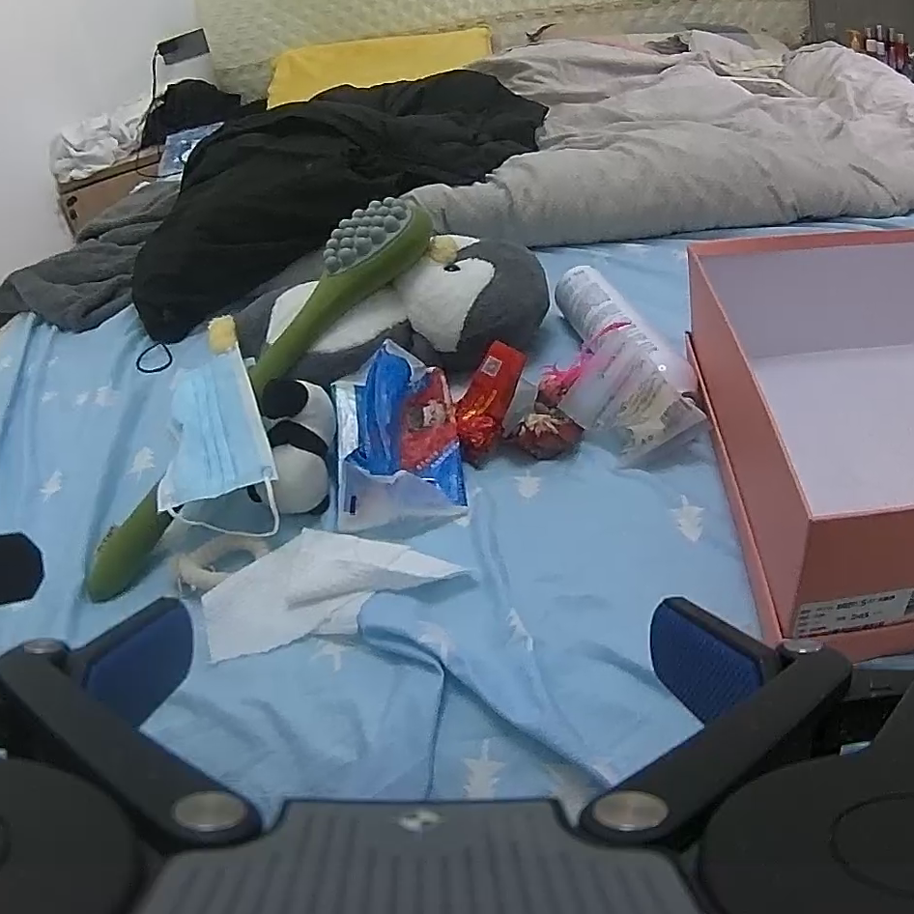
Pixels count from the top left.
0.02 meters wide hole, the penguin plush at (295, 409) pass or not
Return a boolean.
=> false
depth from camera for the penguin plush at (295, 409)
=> The penguin plush at (295, 409) sits about 54.2 centimeters away.
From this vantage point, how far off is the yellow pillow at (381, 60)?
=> Estimated at 178.6 centimeters.
